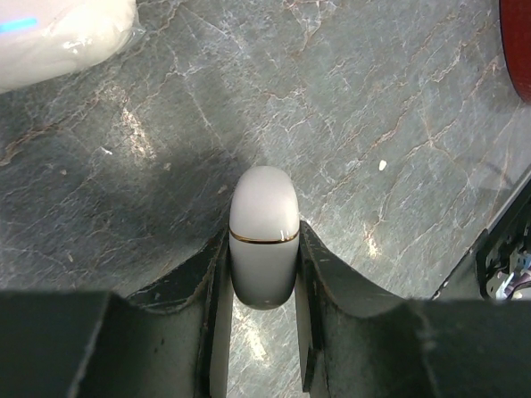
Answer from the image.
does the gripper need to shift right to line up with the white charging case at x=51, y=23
no
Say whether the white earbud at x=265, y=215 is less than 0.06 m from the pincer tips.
yes
